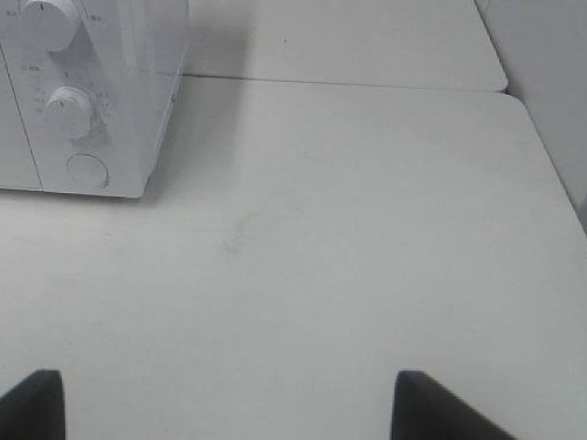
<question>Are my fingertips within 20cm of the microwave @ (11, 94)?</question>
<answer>no</answer>
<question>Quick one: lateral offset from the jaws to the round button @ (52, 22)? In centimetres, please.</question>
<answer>left 11.4cm</answer>
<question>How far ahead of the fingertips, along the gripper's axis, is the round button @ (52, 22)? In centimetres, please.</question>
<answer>about 33.2cm</answer>
